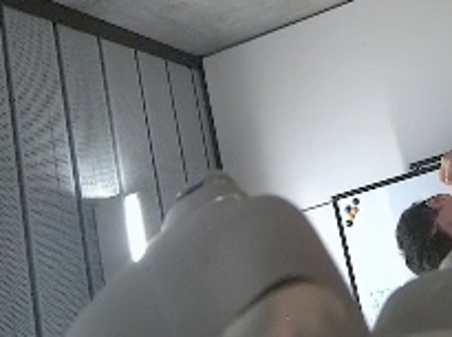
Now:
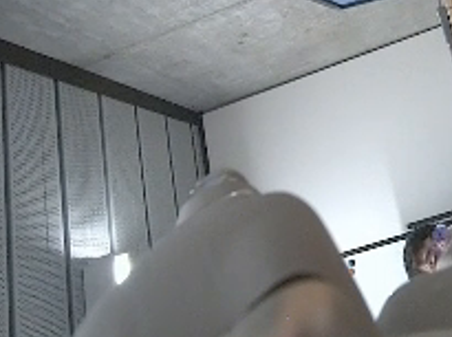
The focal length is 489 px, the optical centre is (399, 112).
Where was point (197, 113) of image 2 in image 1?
[196, 57]
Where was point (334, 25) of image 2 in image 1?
out of view
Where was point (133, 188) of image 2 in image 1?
[138, 131]
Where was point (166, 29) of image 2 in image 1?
out of view
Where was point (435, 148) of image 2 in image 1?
[436, 91]
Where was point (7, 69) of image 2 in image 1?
[5, 11]
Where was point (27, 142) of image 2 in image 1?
[31, 84]
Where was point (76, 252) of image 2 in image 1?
[87, 195]
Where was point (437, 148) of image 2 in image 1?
[438, 91]
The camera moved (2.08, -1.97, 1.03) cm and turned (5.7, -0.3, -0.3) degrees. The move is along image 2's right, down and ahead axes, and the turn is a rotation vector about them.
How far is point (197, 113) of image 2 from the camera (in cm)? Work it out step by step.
Match in image 1: (196, 57)
Lens distortion: small
Corrected for the turn = (196, 57) rotated by (-5.7, 0.3, 0.3) degrees = (200, 105)
Disparity in y = 105 - 113 = -8 px, too small to triangulate
Estimated depth ≈ 258.7 cm
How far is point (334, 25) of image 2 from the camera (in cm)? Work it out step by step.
Match in image 1: out of view, so can't triangulate
Estimated depth ≈ 218.6 cm
